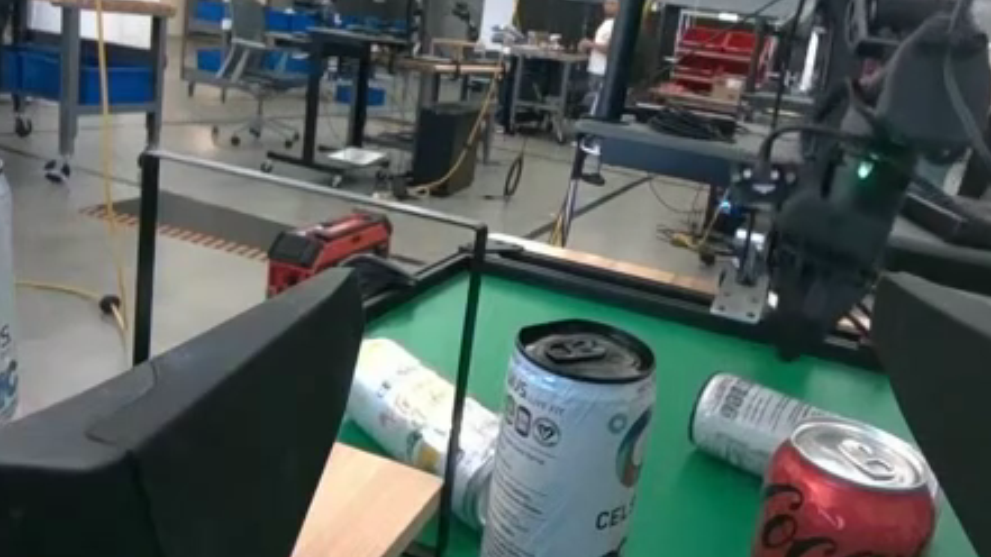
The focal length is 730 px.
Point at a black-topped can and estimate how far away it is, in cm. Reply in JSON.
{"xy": [580, 367], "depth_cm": 26.3}
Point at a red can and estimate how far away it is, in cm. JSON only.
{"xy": [846, 519], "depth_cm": 27.4}
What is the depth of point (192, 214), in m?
3.670
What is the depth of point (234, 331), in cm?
8.2
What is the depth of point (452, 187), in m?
4.694
